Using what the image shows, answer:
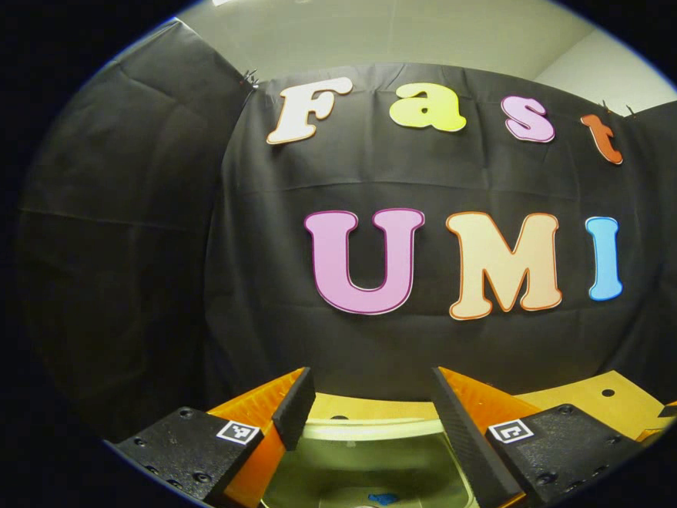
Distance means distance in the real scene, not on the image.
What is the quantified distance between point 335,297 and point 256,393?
1.719ft

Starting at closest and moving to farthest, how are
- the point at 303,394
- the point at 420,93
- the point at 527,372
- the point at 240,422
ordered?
1. the point at 240,422
2. the point at 303,394
3. the point at 527,372
4. the point at 420,93

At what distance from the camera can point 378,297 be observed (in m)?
0.59

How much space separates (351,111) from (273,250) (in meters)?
0.52

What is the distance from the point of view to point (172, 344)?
0.51 m

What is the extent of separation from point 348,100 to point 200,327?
0.91 metres

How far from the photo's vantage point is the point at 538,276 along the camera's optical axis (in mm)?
477

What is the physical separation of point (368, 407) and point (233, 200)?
821 mm

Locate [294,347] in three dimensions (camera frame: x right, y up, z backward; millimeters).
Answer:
(-139, -312, -681)

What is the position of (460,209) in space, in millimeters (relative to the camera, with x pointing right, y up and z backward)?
(295, 128, -542)

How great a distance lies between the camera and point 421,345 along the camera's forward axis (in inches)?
22.53

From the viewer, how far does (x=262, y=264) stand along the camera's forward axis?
2.266ft

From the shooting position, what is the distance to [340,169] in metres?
0.62

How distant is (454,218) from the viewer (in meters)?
0.54

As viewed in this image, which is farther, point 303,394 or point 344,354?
point 344,354

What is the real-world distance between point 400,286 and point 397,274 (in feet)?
0.11

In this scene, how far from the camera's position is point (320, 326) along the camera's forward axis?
0.65 metres

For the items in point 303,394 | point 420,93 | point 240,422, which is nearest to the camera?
point 240,422

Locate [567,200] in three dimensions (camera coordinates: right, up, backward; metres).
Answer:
(0.633, 0.184, -0.453)

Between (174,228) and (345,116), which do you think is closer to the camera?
(174,228)

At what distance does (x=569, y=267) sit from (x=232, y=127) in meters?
1.17

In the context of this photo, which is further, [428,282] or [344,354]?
[344,354]

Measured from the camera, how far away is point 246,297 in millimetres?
716
